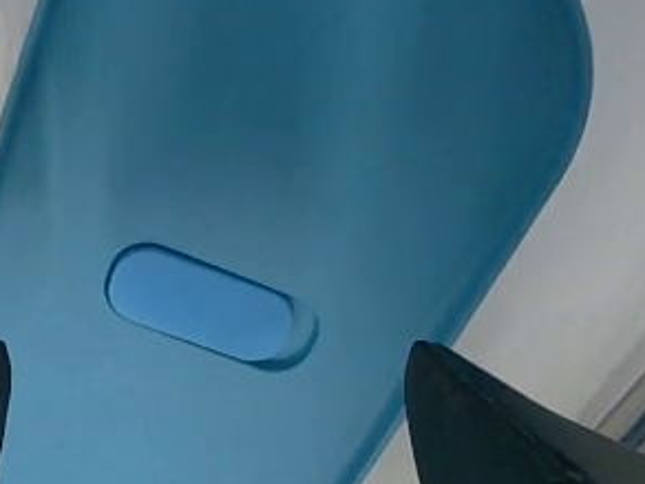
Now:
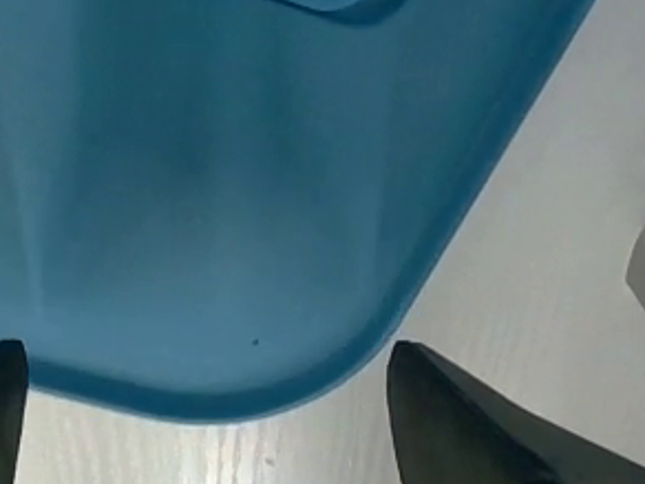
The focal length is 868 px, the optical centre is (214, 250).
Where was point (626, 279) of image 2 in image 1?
out of view
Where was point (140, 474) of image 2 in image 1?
out of view
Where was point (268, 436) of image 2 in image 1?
out of view
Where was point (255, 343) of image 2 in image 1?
out of view
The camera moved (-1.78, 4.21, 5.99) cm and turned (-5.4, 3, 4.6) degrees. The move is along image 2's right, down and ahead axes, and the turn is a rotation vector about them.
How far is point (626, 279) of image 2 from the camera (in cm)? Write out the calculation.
Same point in image 1: out of view, so can't triangulate
Depth by eye ≈ 21.7 cm
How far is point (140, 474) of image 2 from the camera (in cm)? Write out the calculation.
Same point in image 1: out of view, so can't triangulate
Depth by eye ≈ 25.0 cm
